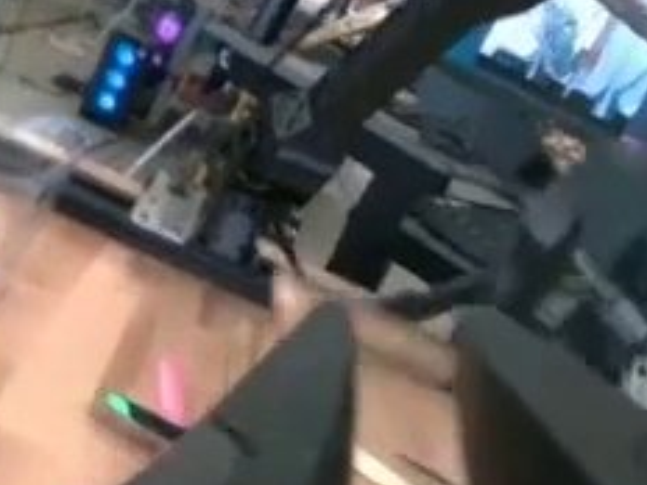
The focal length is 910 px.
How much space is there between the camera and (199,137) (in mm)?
739

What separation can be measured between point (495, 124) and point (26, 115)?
602 mm

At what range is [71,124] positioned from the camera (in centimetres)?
66.2

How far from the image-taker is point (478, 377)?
3.72 inches

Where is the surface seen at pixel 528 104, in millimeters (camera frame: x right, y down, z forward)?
(255, -173, 1119)

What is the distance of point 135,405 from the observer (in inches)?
16.14

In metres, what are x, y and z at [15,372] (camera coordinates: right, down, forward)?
(-0.131, 0.055, 0.387)

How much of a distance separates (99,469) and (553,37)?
910 mm

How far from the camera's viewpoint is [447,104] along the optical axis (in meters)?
1.077

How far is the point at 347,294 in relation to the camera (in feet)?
2.103

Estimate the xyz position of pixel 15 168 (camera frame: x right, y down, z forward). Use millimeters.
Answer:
(-191, -46, 557)

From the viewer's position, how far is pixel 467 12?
2.010 feet

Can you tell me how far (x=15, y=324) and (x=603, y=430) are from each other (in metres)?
0.383

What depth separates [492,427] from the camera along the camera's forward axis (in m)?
0.090

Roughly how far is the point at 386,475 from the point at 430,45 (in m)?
0.313

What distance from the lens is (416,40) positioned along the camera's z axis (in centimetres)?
63.4

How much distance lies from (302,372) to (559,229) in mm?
356

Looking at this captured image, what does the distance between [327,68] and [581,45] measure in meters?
0.563
